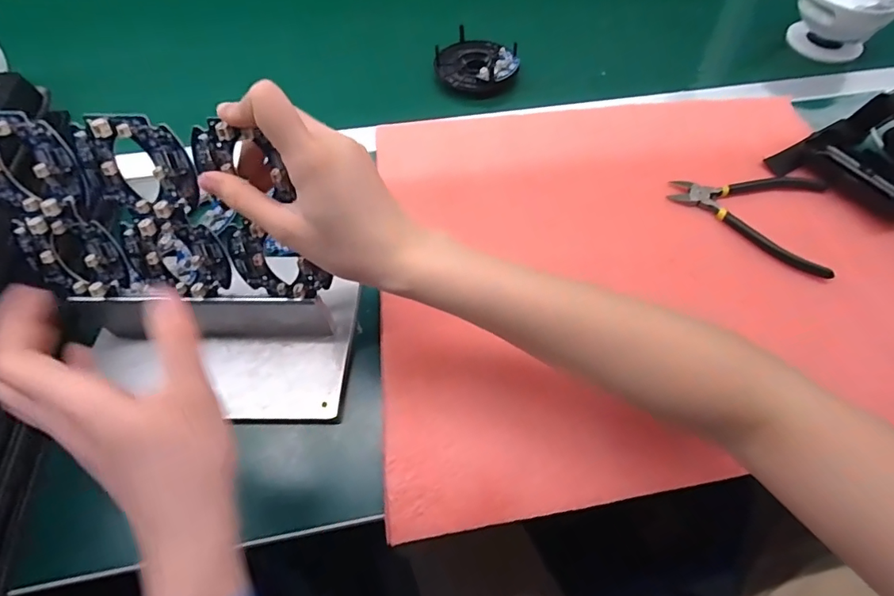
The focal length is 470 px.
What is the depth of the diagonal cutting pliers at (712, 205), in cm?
46.2
